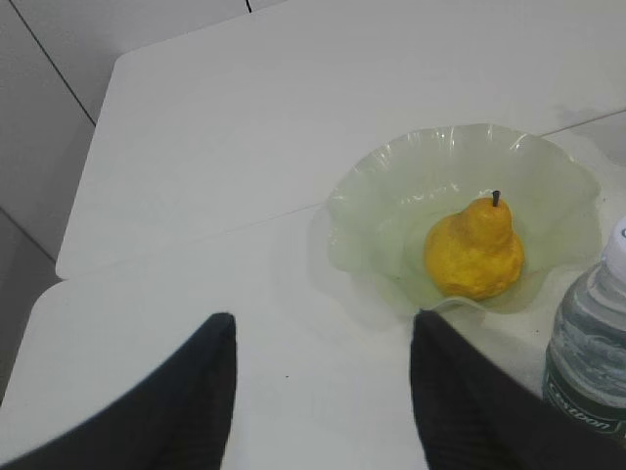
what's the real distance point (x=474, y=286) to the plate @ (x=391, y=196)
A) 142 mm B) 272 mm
A)
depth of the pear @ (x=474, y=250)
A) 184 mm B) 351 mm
B)
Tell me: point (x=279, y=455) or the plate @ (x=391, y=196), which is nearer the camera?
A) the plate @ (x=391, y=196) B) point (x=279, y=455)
B)
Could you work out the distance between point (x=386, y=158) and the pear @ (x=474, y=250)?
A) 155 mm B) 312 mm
A)
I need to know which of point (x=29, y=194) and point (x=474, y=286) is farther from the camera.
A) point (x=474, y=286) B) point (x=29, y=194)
B)
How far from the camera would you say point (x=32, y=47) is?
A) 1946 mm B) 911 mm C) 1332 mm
B)
